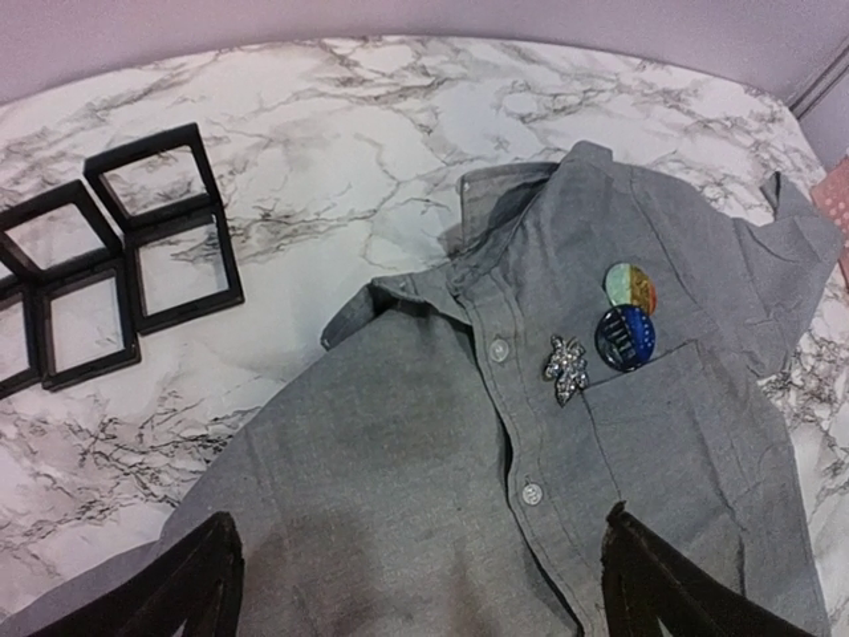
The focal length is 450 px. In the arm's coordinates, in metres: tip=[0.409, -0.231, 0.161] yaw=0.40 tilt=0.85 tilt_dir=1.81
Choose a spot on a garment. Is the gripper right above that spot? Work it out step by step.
Garment: at (414, 491)
Going straight down, the gripper lands at: (377, 516)
Gap right in the image ≈ 0.018 m
Gap up in the image ≈ 0.013 m
Image right, in the arm's axes = (cos(yaw), sin(yaw)) = (cos(0.40), sin(0.40)) = (0.921, 0.389)
Image up, in the arm's axes = (-sin(yaw), cos(yaw)) = (-0.389, 0.921)
Move = gap right · image right + gap up · image up = 0.018 · (0.921, 0.389) + 0.013 · (-0.389, 0.921) = (0.012, 0.019) m
Goal = tip + move = (0.409, -0.231) + (0.012, 0.019) = (0.421, -0.212) m
Distance to move = √(0.012² + 0.019²) = 0.022 m
Lined up (within 0.02 m)? 0.022 ≥ 0.02, so no
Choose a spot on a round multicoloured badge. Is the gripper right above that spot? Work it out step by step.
Round multicoloured badge: at (629, 285)
Going straight down, the gripper lands at: (377, 516)
Gap right in the image ≈ 0.173 m
Gap up in the image ≈ 0.144 m
Image right, in the arm's axes = (cos(yaw), sin(yaw)) = (cos(0.40), sin(0.40)) = (0.921, 0.389)
Image up, in the arm's axes = (-sin(yaw), cos(yaw)) = (-0.389, 0.921)
Move = gap right · image right + gap up · image up = 0.173 · (0.921, 0.389) + 0.144 · (-0.389, 0.921) = (0.103, 0.200) m
Goal = tip + move = (0.409, -0.231) + (0.103, 0.200) = (0.512, -0.031) m
Distance to move = √(0.103² + 0.200²) = 0.225 m
Lined up (within 0.02 m)? 0.225 ≥ 0.02, so no
